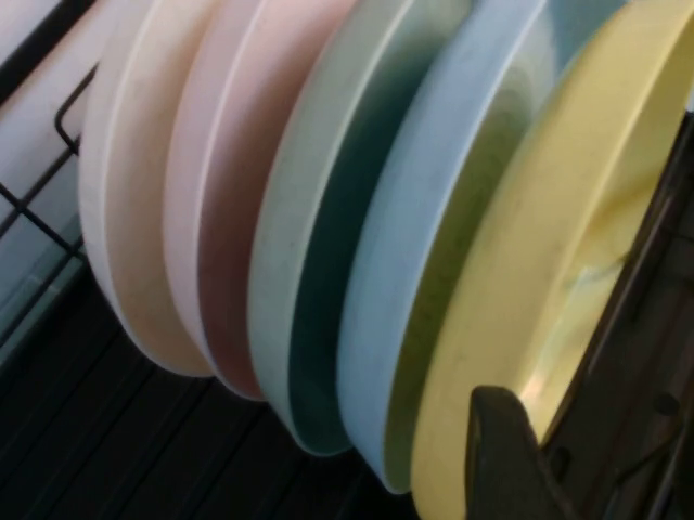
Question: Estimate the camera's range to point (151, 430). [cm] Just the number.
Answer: 32.6

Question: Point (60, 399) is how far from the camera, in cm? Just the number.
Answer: 33.9

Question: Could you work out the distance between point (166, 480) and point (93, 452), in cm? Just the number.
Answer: 4.2

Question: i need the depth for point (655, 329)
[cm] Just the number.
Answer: 31.2

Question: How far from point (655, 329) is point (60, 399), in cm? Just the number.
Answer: 29.5

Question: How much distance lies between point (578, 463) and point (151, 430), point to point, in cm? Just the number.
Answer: 20.0

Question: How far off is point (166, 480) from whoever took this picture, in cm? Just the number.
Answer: 31.3

